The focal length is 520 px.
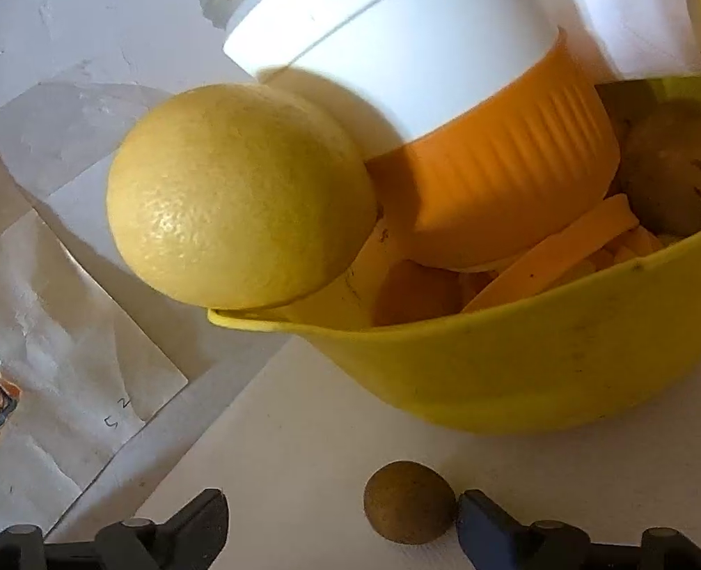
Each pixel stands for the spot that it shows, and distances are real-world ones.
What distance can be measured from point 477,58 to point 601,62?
5.8cm

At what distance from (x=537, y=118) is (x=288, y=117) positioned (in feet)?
0.189

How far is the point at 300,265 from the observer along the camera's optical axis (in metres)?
0.106

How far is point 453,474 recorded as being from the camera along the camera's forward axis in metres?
0.165

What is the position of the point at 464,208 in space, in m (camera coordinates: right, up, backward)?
(0.027, 0.019, -0.123)

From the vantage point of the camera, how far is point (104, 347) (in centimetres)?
21.0

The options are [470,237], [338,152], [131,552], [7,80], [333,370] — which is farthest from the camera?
[333,370]

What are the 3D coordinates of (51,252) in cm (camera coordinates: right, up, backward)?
(-12.3, 1.8, -19.0)

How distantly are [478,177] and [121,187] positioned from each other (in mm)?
80

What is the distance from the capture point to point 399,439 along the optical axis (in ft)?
0.610

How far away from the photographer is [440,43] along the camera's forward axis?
10.7 centimetres

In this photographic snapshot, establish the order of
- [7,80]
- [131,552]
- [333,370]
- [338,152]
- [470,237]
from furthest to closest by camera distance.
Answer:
[333,370] → [7,80] → [470,237] → [338,152] → [131,552]

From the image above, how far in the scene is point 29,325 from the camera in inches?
7.31

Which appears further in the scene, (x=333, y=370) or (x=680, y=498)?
(x=333, y=370)

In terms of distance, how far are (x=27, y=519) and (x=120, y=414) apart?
71mm

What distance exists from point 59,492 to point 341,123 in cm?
20.6

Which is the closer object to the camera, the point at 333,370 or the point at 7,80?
the point at 7,80

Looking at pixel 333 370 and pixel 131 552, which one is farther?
pixel 333 370

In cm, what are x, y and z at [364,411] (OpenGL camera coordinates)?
(0.6, -5.0, -20.4)

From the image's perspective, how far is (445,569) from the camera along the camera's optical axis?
14.2 centimetres

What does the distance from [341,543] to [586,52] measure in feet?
0.596

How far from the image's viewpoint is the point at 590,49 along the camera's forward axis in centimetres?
13.7

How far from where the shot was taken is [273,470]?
0.674 feet
